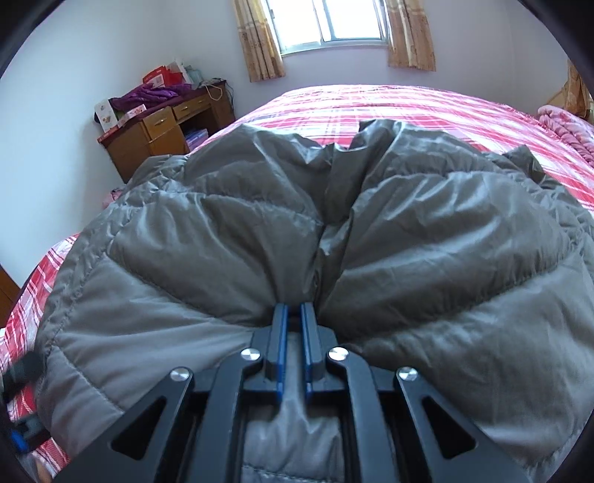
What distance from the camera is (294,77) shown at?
1.554 m

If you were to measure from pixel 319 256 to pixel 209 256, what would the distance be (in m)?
0.060

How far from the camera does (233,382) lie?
0.062m

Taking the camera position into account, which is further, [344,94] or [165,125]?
[165,125]

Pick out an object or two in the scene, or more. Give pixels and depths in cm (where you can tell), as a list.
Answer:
- wooden desk (163, 130): 117.1 cm
- pink blanket (564, 126)
- curtained window (334, 22)

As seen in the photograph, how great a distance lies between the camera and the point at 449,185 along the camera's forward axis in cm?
10.2

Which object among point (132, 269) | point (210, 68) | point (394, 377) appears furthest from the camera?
point (210, 68)

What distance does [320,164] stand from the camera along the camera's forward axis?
0.474ft

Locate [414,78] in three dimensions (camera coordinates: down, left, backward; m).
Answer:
(-1.430, -1.026, -1.233)

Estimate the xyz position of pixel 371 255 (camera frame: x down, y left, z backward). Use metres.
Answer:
(0.001, -0.039, -0.105)

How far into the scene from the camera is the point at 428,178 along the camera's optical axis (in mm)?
110

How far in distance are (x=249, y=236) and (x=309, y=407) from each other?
0.296 feet

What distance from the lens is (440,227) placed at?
0.307 feet

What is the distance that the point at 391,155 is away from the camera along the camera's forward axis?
12.2 cm

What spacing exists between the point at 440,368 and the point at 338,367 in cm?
4.5

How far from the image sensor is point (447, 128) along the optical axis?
0.303 meters

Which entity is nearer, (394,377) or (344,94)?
(394,377)

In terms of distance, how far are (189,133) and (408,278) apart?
6.514ft
